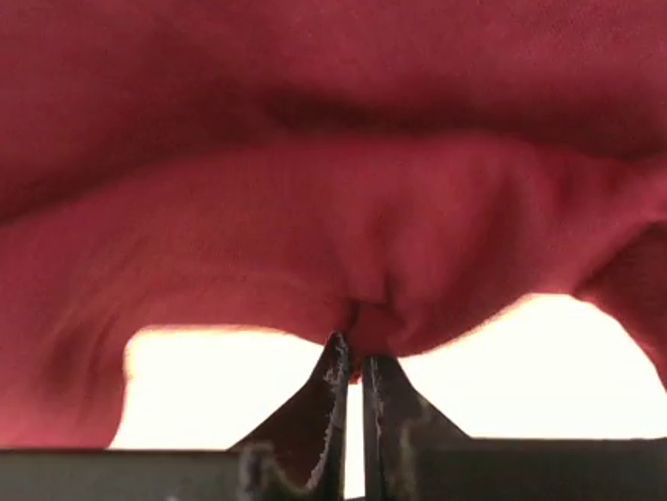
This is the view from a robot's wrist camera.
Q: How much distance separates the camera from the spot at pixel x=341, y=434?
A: about 8.7 cm
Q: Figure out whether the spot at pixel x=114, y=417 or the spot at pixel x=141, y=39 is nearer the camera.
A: the spot at pixel x=141, y=39
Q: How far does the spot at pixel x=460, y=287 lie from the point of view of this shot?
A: about 13.8 cm
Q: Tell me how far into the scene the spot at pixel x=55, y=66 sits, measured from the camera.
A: about 12.2 cm
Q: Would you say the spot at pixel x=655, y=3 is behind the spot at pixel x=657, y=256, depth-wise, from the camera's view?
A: no
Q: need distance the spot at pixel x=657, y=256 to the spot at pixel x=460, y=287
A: about 4.5 cm
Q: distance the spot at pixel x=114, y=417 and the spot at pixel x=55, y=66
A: about 8.7 cm
